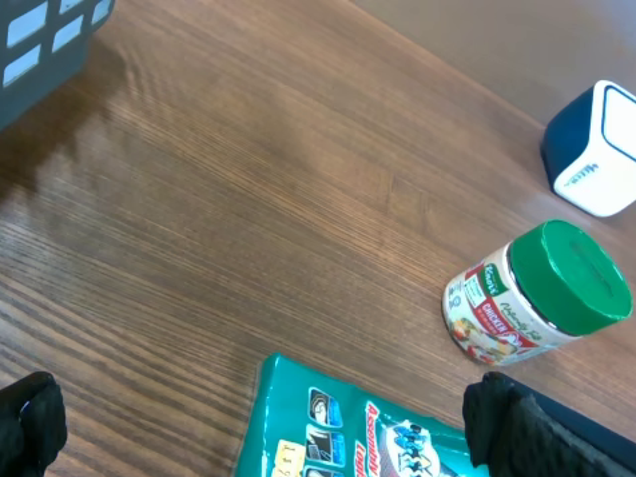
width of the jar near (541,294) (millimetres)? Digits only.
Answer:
63
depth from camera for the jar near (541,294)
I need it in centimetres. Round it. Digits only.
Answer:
23
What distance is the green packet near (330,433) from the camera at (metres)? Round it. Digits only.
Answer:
0.19
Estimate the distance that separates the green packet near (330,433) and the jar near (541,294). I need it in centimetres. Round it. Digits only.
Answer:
14
